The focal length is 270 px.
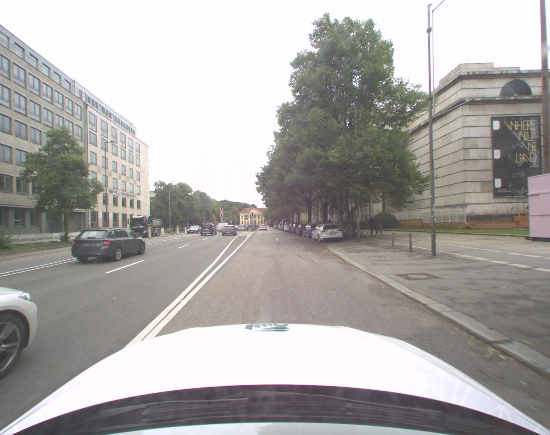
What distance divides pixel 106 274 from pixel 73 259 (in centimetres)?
266

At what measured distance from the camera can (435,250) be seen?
11504 mm

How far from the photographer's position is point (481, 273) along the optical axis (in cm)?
683

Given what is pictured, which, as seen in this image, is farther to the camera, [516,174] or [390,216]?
[390,216]

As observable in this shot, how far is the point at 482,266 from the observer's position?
784cm

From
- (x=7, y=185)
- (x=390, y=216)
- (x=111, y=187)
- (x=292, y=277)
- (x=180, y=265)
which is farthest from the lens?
(x=111, y=187)

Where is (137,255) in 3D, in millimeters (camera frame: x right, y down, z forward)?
(-6875, 1889, 12860)

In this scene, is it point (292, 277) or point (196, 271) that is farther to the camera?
point (196, 271)

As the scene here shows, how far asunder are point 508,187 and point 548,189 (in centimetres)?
1796

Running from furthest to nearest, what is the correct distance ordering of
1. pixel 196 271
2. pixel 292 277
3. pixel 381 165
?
pixel 381 165 → pixel 196 271 → pixel 292 277

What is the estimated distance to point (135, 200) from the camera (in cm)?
5380

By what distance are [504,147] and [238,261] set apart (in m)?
30.7

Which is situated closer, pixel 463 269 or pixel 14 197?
pixel 463 269

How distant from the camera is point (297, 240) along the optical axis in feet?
76.4

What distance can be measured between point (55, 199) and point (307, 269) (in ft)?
94.7

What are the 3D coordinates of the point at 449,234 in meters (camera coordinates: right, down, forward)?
(12.64, 1.24, 20.03)

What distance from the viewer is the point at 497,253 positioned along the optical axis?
9919 millimetres

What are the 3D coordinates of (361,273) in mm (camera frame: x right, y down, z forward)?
(2489, 1636, 7901)

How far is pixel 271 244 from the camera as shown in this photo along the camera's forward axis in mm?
19390

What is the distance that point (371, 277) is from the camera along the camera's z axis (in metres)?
7.34

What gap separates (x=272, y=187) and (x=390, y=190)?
29.3 ft

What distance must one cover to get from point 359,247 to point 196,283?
1020cm

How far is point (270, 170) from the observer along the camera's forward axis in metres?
21.7
